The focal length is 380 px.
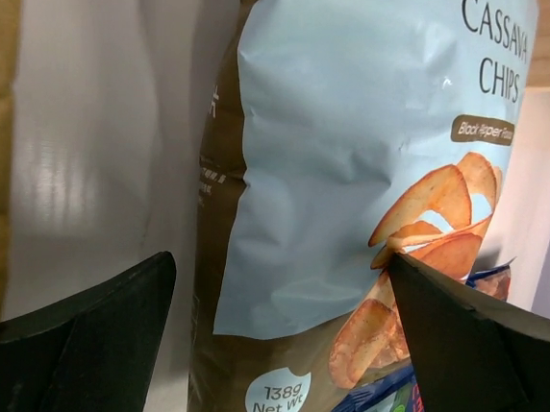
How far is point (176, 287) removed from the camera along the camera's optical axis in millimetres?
164

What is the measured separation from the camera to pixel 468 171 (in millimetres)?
140

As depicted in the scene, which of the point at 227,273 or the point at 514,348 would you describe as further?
the point at 227,273

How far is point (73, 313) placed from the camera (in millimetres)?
87

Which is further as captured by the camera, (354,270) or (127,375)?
(354,270)

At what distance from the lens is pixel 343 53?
10.3cm

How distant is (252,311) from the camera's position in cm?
11.7

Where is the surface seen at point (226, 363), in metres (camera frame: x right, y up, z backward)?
(-0.016, -0.053, -0.125)

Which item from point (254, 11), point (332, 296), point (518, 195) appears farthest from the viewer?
point (518, 195)

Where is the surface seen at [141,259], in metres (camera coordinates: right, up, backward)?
(-0.053, -0.022, -0.151)

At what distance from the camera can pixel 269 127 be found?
10.4 cm

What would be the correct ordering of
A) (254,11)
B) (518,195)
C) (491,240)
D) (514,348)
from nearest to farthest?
(514,348)
(254,11)
(491,240)
(518,195)

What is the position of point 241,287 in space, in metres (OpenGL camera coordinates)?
(-0.010, -0.025, -0.116)

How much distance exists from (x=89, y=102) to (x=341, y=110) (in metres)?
0.084

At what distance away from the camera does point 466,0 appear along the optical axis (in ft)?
0.390

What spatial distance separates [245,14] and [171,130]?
62 mm

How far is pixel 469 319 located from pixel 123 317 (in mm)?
91

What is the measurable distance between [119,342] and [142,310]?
0.69 inches

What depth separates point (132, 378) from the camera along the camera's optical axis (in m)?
0.112

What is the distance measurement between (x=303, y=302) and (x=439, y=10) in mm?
100

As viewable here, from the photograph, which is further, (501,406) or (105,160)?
(105,160)

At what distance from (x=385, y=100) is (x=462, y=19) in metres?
0.042

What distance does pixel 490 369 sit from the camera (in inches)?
3.03
